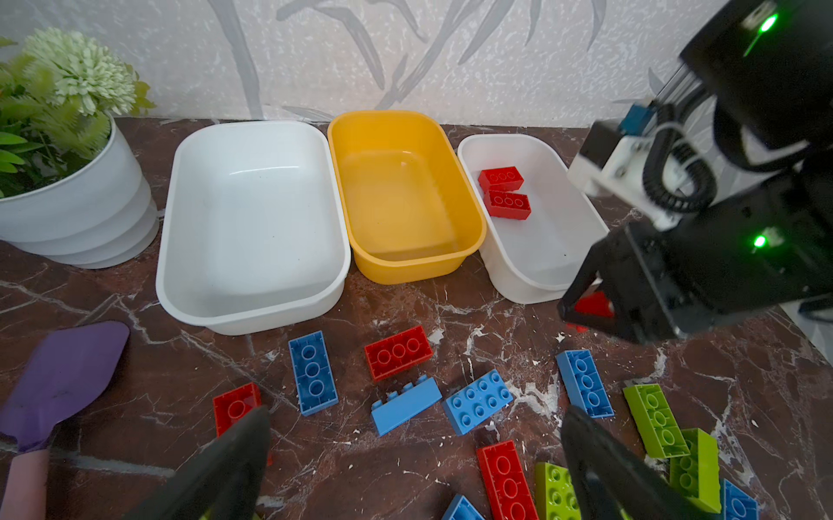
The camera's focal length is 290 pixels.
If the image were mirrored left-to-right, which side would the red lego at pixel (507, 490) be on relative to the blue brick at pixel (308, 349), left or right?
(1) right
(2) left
(2) left
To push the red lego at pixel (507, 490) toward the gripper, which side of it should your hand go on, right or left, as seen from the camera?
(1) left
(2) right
(2) right
